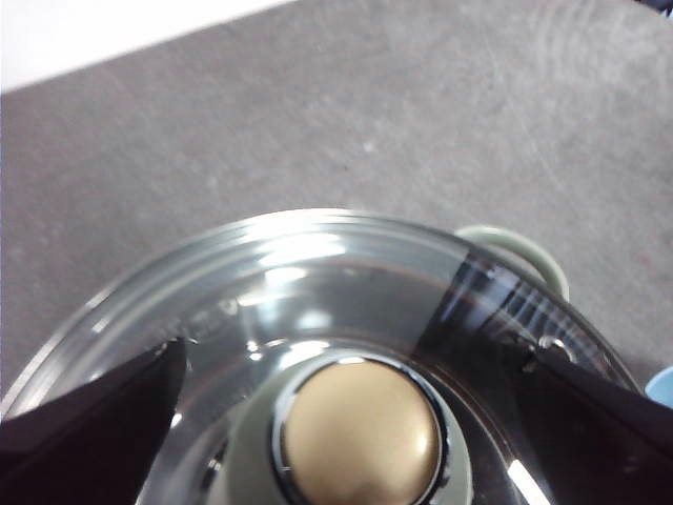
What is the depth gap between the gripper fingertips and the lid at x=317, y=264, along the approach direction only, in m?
0.102 m more.

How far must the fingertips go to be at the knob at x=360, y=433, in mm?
Around 16 mm to the knob at x=360, y=433.

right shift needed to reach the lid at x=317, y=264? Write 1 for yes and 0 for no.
0

